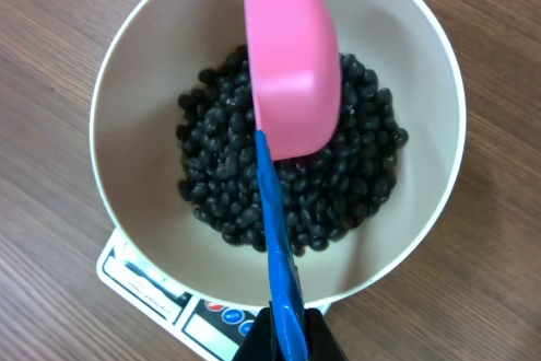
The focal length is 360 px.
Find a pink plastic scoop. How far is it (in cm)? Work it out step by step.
Position in the image: (292, 39)
Edges: (252, 80), (340, 72)
Apparent size = √((340 − 252)² + (80 − 72)²) = 88 px
Physical size ≈ 3.2 cm
Distance from the camera = focal length × physical size / apparent size = 360 × 3.2 / 88 = 13.1 cm
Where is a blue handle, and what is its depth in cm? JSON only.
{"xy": [285, 288], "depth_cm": 7.9}
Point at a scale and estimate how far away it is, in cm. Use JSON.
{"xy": [210, 326], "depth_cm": 23.6}
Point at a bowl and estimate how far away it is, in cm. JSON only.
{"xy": [178, 36], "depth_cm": 18.8}
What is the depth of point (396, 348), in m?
0.24
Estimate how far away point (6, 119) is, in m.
0.29
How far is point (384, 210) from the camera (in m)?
0.19
